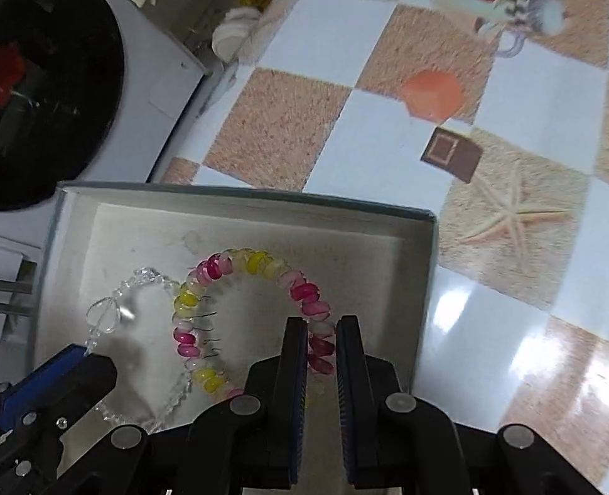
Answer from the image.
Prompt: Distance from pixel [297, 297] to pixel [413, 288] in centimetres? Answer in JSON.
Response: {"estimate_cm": 5.1}

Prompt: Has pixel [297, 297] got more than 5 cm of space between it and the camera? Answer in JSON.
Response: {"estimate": true}

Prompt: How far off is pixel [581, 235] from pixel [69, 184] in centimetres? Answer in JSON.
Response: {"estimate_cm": 26.9}

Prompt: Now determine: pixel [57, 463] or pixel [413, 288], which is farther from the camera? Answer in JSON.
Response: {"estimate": "pixel [413, 288]"}

